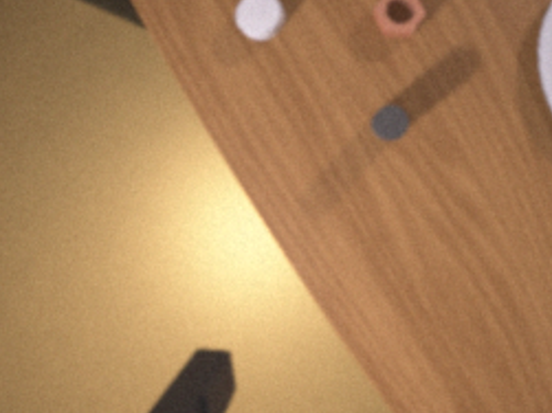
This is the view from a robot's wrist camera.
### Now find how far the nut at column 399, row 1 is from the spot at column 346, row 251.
23.4 centimetres

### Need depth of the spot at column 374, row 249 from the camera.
I'd estimate 40.9 centimetres.

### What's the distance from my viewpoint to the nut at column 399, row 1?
Estimated at 36.2 centimetres.

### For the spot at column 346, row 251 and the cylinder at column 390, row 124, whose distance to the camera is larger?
The spot at column 346, row 251 is farther.

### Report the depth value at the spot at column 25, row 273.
Close to 134.4 centimetres.

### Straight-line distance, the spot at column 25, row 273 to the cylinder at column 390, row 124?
They're about 139.4 centimetres apart.

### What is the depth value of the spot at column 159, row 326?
I'd estimate 127.8 centimetres.

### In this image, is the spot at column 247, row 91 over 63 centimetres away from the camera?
No

